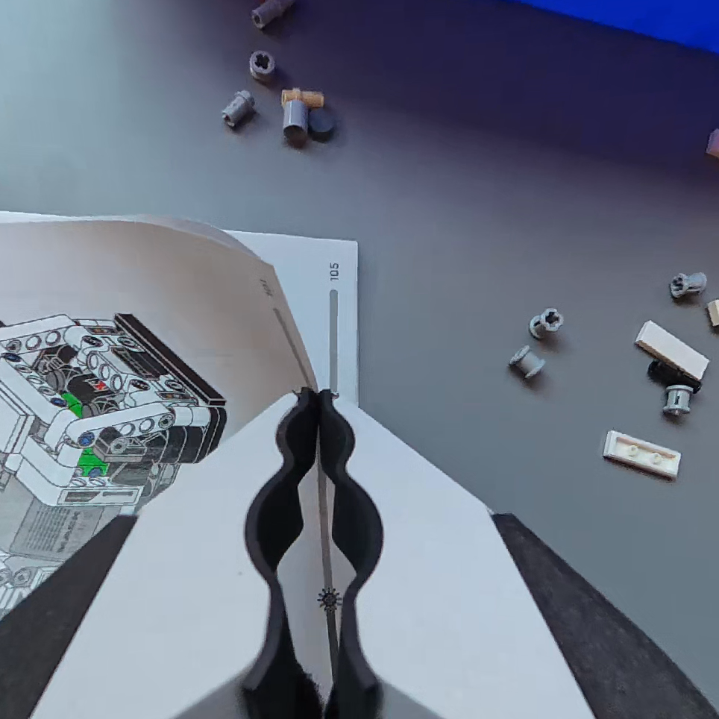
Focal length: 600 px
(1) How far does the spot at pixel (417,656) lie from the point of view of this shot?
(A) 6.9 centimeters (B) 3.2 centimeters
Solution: A
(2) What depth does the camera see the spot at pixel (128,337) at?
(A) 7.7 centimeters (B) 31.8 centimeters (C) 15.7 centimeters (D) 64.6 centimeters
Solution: C
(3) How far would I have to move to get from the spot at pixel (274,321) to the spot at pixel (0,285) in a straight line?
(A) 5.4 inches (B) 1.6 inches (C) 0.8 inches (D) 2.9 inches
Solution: D
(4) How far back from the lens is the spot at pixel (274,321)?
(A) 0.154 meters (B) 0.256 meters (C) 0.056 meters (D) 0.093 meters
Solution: A
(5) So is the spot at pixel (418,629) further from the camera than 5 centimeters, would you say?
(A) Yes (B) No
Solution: A
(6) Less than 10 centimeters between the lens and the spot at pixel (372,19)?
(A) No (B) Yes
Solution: A
